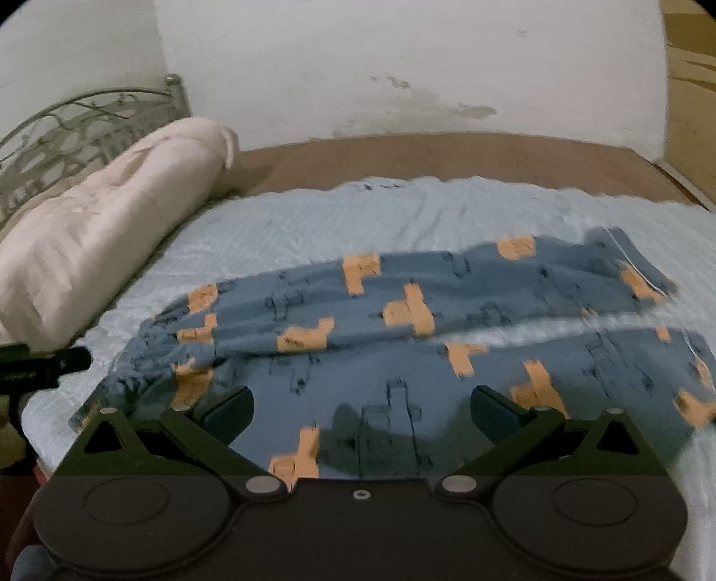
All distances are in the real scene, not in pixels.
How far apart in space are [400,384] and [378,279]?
5.19 inches

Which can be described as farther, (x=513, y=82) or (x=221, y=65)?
(x=221, y=65)

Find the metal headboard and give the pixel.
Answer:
[67, 129]

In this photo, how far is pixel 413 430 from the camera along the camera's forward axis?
0.672 feet

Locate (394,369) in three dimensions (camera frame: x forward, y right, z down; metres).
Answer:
(0.246, 0.024, 0.048)

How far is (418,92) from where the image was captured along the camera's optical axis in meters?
1.082

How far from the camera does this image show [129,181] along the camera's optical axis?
550 millimetres

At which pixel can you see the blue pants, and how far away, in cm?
[403,322], 28.1 cm

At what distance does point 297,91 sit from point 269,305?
129.2cm

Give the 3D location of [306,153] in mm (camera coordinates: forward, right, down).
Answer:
(1172, -213, -579)

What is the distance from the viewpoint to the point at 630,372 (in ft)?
0.631

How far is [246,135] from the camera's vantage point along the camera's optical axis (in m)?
1.430

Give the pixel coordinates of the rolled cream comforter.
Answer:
(102, 233)

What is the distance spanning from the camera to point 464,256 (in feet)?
1.050

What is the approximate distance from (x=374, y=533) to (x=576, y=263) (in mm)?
326

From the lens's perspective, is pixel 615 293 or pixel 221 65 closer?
pixel 615 293

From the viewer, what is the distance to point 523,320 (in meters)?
0.262

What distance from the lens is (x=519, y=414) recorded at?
93 millimetres

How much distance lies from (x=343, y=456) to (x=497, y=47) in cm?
131.2

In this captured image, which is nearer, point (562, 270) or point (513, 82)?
point (562, 270)
